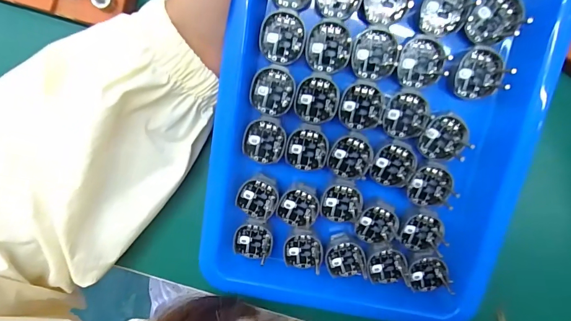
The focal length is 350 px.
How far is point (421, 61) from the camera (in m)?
0.198
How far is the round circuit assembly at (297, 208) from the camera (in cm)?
22.4
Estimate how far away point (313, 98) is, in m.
0.203
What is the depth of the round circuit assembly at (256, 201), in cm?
22.3
